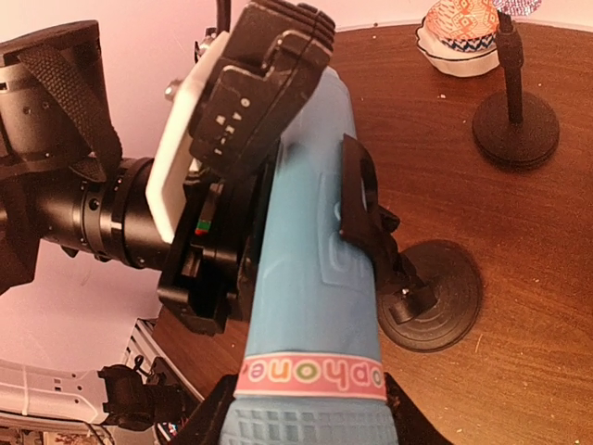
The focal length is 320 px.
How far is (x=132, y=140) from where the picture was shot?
0.487 meters

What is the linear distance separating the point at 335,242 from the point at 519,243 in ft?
0.893

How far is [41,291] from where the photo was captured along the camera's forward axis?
412 millimetres

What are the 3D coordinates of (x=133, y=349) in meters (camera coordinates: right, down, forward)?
(-0.345, 0.265, 0.549)

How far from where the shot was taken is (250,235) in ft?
0.391

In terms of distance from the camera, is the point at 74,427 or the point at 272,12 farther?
the point at 74,427

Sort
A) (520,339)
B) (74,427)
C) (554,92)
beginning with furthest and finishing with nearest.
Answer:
(74,427) > (554,92) > (520,339)

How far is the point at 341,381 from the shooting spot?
0.065m

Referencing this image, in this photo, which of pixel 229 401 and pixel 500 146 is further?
pixel 500 146

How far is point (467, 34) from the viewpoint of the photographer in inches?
14.18

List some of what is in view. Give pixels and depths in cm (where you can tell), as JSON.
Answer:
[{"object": "black clip", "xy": [366, 218]}, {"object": "blue microphone", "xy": [310, 279], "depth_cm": 8.2}]

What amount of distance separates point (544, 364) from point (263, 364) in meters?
0.288

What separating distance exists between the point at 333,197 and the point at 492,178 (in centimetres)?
28.8

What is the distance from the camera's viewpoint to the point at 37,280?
1.329 ft

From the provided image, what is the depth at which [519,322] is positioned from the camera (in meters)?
0.237

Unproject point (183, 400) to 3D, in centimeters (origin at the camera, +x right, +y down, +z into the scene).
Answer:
(-18.1, 27.9, 40.7)

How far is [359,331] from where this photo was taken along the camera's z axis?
0.249 feet

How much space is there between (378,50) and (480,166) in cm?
29.2
